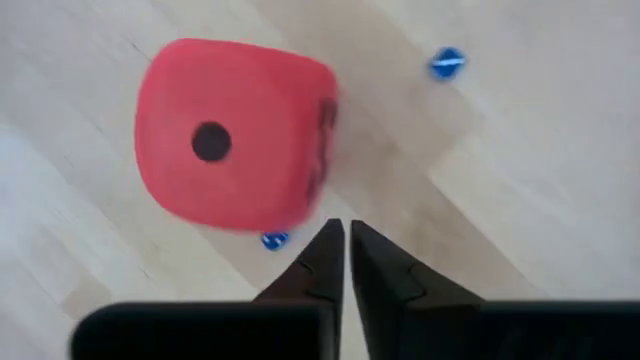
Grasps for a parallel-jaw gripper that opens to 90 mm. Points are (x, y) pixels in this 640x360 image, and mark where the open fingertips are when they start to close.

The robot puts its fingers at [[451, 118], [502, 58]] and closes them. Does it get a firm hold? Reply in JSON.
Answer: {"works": false, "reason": "misses"}

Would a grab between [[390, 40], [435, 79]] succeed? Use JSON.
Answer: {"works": false, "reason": "finger_hits_object"}

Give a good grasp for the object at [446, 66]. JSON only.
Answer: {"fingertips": [[423, 42], [467, 87]]}

